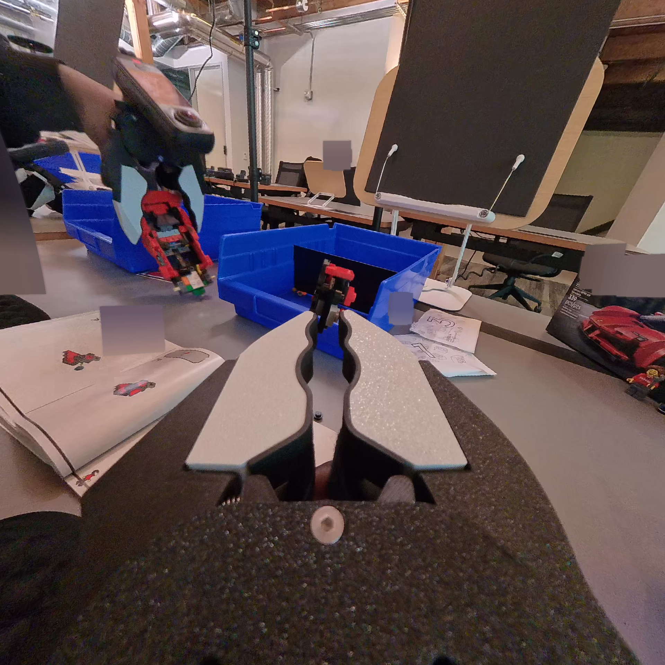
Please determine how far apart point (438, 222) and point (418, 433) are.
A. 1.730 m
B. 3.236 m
A.

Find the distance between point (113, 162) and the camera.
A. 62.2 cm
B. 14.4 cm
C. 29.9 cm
C.

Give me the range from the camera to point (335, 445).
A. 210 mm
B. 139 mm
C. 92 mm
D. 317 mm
A.

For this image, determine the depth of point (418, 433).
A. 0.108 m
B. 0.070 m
B.

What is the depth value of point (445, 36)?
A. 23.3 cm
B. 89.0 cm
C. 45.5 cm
C.

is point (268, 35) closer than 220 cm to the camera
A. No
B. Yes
A.

